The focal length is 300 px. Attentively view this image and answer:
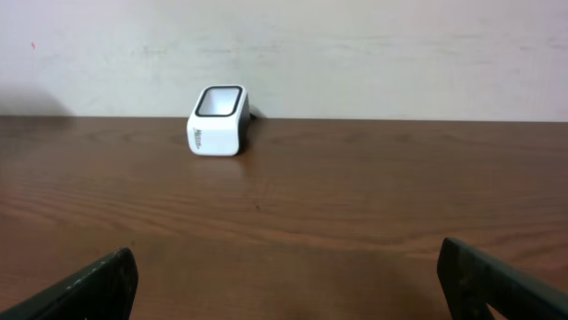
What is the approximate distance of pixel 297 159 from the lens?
48.0 cm

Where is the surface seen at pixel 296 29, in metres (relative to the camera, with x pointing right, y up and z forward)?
(0.021, 0.230, 0.526)

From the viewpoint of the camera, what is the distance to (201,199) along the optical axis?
40.4 centimetres

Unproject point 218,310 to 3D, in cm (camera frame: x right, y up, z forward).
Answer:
(-5.9, -13.4, 26.5)

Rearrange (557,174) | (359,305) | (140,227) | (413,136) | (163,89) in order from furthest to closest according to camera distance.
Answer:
(163,89) > (413,136) > (557,174) > (140,227) > (359,305)

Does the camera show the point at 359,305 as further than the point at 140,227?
No

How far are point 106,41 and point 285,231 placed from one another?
549mm

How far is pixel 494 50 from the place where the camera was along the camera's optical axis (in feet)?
1.605

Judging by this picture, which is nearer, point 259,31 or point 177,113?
point 259,31

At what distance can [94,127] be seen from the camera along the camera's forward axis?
2.123 ft

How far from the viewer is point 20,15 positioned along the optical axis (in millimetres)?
605

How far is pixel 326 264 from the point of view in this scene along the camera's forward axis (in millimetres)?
300

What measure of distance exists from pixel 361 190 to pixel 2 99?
0.891 metres

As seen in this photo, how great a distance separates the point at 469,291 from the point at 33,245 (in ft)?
1.456

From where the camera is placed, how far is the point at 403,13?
1.588ft

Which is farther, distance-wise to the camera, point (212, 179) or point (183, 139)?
point (183, 139)

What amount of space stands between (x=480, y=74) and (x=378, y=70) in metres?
0.170

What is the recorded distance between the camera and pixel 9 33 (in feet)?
2.069

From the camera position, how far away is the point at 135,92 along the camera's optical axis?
653 mm

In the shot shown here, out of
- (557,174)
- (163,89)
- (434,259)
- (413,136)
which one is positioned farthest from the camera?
(163,89)

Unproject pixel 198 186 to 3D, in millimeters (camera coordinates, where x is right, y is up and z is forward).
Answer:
(-125, -38, 433)

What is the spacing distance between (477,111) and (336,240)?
40.7 centimetres

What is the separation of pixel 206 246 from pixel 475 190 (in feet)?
1.116
